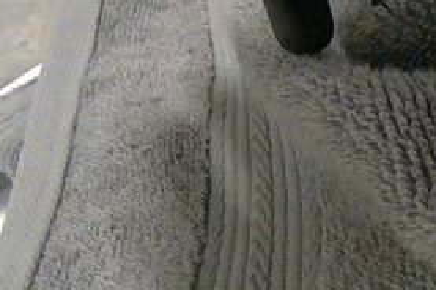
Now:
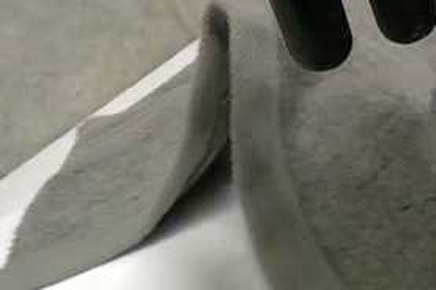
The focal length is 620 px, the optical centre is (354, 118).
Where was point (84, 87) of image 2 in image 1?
[28, 37]
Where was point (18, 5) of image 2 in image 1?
out of view
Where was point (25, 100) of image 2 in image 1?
out of view
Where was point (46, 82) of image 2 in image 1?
out of view
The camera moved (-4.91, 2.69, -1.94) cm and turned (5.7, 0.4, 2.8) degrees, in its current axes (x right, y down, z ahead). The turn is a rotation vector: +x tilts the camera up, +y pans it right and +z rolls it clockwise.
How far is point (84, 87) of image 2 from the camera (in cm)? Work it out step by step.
In image 1: (28, 37)
Lens distortion: small
Without the rotation = (28, 37) rotated by (-5.7, -0.4, -2.8) degrees = (23, 115)
Disparity in x = 23 - 84 = -61 px
Pixels from centre = 23 - 354 = -331 px
Depth = (focal length * move right - pixels from centre * move ahead) / disparity = (620 * (-4.91) - (-331) * (-1.94)) / (-61) = (-3044.2 - 642.14) / (-61) = -3686.34 / (-61) = 60.4 cm
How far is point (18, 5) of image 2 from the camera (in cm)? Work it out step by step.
In image 1: out of view, so can't triangulate
Depth by eye: about 55.4 cm
